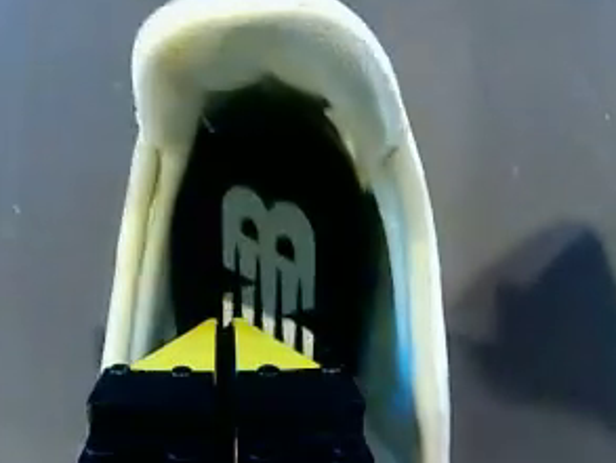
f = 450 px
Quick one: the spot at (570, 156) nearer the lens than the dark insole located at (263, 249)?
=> No
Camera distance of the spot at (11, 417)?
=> 17.4 cm
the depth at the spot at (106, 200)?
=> 17.8 cm
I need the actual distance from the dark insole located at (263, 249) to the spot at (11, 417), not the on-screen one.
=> 16.6 cm
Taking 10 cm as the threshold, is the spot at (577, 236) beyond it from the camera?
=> Yes
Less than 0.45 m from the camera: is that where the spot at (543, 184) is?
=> Yes
